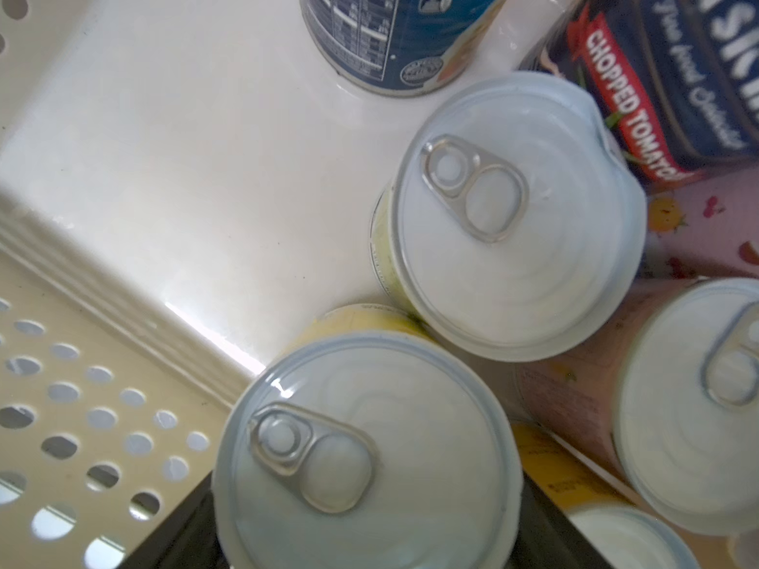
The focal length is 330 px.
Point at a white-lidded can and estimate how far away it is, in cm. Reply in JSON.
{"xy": [364, 429], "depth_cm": 7.7}
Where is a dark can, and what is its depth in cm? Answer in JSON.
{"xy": [693, 100], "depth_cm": 7.9}
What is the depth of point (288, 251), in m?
0.148
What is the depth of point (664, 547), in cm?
10.1
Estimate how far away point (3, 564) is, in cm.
6.5
